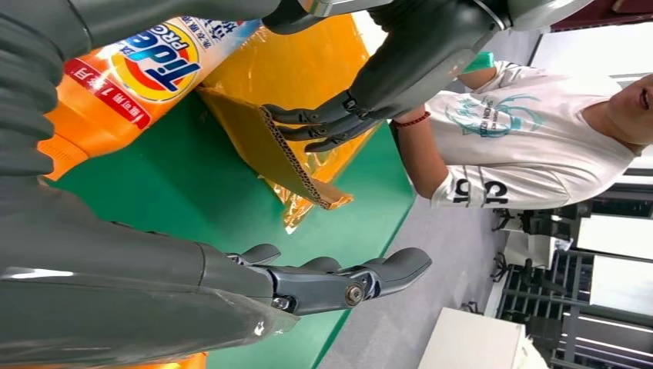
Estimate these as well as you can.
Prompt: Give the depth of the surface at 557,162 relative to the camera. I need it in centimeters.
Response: 60.4 centimeters

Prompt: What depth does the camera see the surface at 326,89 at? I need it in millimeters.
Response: 365 millimeters

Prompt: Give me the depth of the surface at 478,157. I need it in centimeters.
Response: 65.9 centimeters

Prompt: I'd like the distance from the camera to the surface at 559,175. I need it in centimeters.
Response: 60.4 centimeters

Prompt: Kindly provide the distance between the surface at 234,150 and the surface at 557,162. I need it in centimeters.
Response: 57.2 centimeters

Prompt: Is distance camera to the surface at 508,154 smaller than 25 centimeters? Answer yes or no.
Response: no

